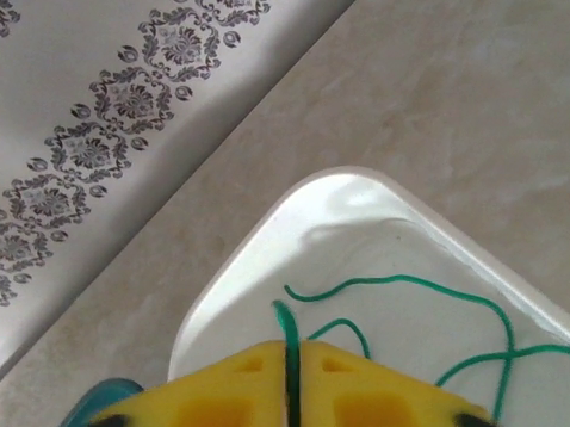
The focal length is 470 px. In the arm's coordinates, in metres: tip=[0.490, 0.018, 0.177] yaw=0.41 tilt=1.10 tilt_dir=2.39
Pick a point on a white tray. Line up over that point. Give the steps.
White tray: pixel (346, 224)
Going straight down, the gripper lands at: (511, 407)
Offset right in the picture ≈ -0.062 m
Offset up in the picture ≈ 0.096 m
Picture right, in the arm's axes = (cos(yaw), sin(yaw)) = (cos(0.41), sin(0.41)) = (0.917, 0.399)
Picture up, in the arm's axes = (-sin(yaw), cos(yaw)) = (-0.399, 0.917)
Move = offset right · picture right + offset up · picture up = -0.062 · (0.917, 0.399) + 0.096 · (-0.399, 0.917) = (-0.095, 0.063) m
New position = tip + move = (0.490, 0.018) + (-0.095, 0.063) = (0.395, 0.081) m
Distance to move = √((-0.095)² + 0.063²) = 0.114 m
Lined up to begin with (within 0.02 m)? 0.114 ≥ 0.02, so no
